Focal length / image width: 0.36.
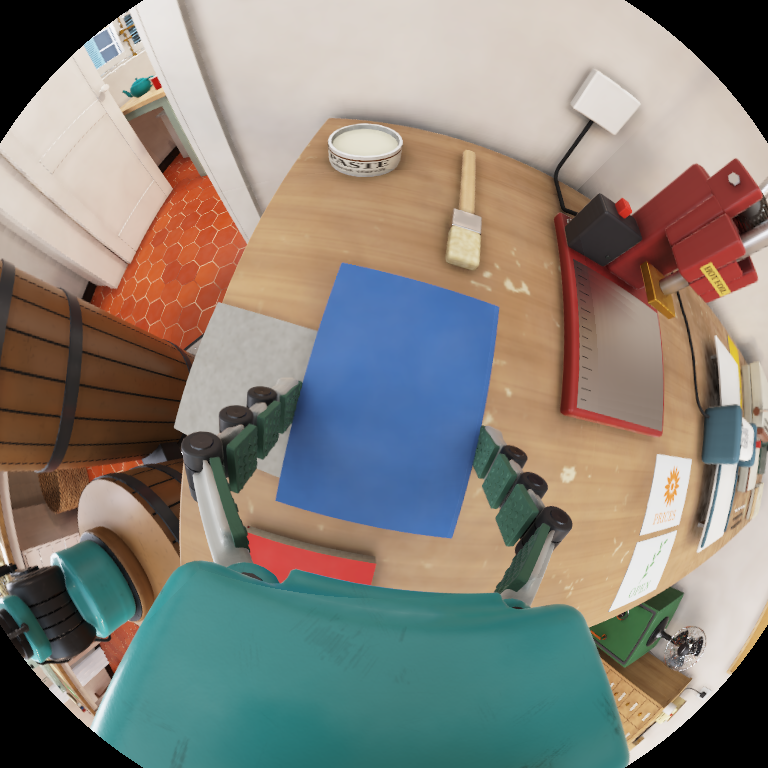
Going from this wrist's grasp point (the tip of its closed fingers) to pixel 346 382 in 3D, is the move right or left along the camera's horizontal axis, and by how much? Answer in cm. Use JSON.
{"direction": "left", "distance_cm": 2.4}

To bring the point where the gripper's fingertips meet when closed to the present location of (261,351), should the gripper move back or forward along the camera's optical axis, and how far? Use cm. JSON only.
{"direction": "forward", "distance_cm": 5.0}

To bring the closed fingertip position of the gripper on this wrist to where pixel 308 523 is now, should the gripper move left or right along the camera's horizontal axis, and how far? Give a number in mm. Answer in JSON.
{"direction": "left", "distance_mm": 61}

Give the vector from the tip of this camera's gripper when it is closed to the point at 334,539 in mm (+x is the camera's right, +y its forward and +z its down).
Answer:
(-41, 37, 97)

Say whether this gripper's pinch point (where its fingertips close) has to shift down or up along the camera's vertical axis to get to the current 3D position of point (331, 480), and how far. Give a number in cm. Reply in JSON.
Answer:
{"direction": "down", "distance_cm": 3.0}

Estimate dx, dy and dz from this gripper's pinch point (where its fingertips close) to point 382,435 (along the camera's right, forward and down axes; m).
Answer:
(-0.004, -0.001, 0.005)

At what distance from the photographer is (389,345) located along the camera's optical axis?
15.3cm

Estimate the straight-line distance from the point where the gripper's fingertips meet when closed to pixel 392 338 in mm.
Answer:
49

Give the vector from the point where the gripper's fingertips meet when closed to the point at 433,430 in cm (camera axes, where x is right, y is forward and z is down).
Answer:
(2.4, 0.1, 0.3)

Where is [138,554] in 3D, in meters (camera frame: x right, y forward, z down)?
(-0.433, 0.272, 0.301)

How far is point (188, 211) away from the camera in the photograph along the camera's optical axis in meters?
1.140

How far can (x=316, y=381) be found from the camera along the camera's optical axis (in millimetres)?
148

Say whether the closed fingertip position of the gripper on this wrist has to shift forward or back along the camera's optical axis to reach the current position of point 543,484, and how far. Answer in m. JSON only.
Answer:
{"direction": "back", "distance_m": 0.046}

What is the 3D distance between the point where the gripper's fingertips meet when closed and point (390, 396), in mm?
16

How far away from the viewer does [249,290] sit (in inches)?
8.10

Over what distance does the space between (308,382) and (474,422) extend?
0.318 ft

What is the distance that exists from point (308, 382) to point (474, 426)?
98mm

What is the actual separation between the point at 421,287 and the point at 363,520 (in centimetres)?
14.1

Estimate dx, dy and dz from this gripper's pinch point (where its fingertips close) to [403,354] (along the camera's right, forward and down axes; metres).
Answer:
(0.008, 0.005, -0.040)

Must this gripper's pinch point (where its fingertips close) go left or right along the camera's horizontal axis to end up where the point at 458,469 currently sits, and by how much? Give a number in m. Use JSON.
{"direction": "right", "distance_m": 0.039}
